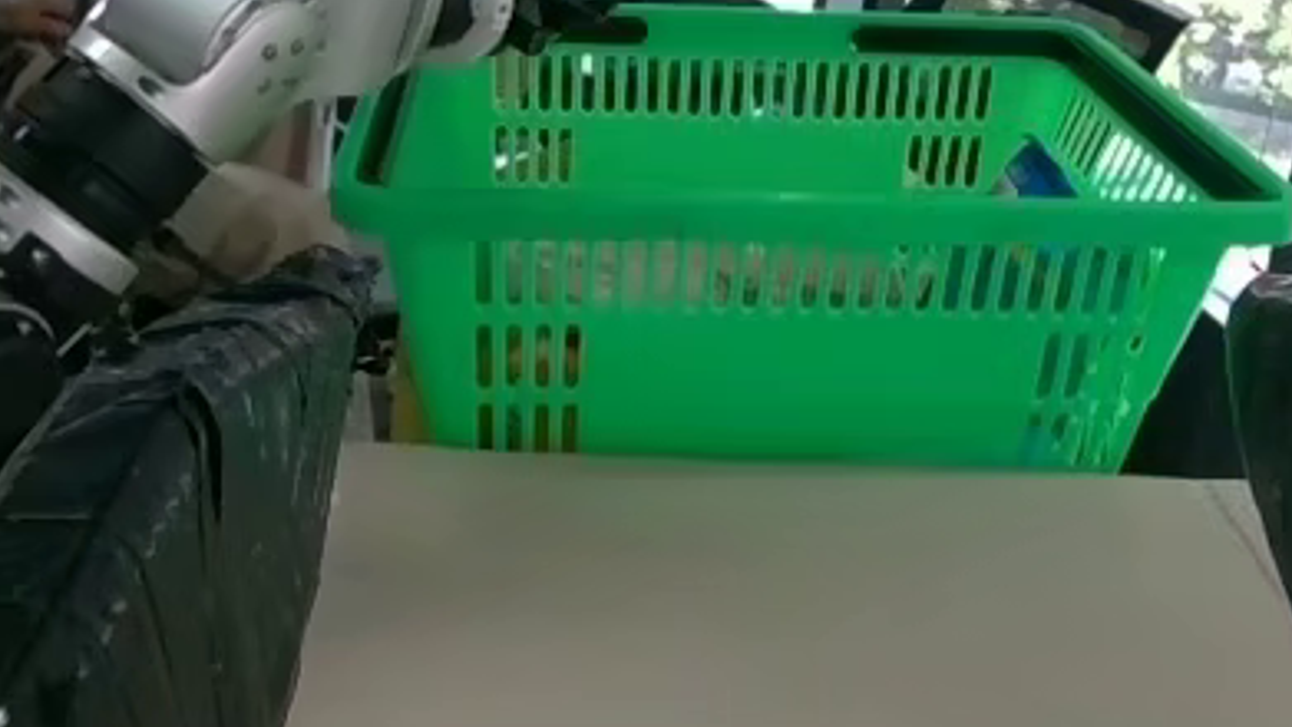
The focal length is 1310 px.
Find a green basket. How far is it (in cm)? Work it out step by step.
Pixel: (698, 229)
Opposite edges: (346, 219), (1228, 250)
Size in the image = √((1228 − 346)² + (250 − 219)²) = 883 px
Physical size ≈ 33.1 cm
Distance from the camera = focal length × physical size / size in the image = 1310 × 33.1 / 883 = 49.1 cm
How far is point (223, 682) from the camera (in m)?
0.074
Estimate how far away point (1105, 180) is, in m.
0.632
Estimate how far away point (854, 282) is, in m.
0.501
